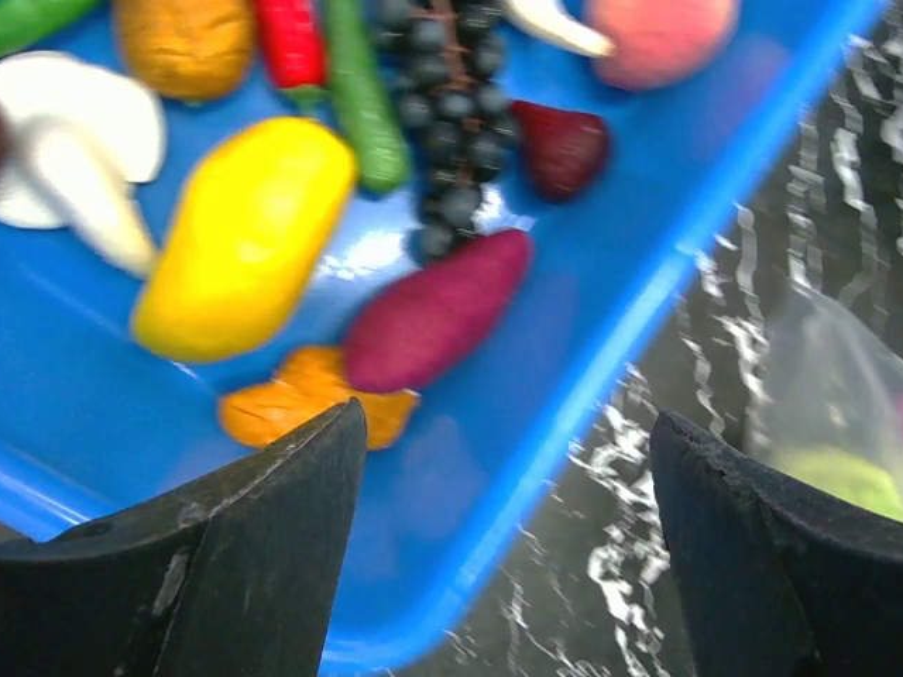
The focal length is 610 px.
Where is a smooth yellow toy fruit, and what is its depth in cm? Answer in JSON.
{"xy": [267, 189], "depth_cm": 25.1}
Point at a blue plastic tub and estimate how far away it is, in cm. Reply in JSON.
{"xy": [72, 429], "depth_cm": 19.7}
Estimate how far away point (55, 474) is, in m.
0.174
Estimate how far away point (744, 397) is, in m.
0.398
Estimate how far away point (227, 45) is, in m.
0.254
